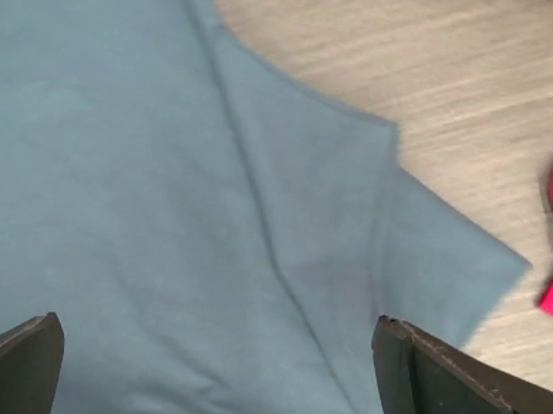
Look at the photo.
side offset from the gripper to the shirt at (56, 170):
10 centimeters to the left
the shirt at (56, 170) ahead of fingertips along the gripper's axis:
17 centimeters
